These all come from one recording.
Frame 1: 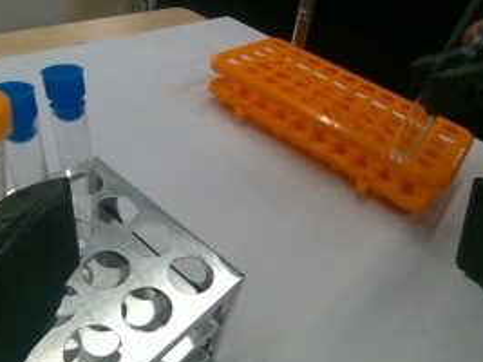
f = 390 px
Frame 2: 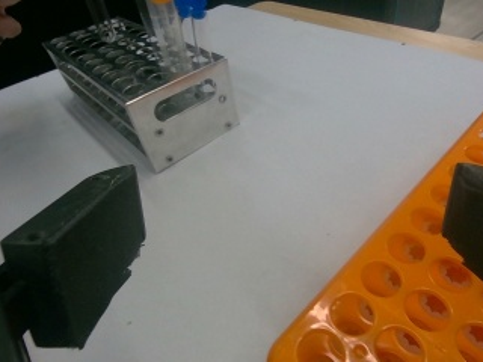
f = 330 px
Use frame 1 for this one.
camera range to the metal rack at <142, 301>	14.9 cm
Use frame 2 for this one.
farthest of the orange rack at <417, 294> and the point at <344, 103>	The point at <344, 103>
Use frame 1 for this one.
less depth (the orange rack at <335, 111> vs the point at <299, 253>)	The point at <299, 253>
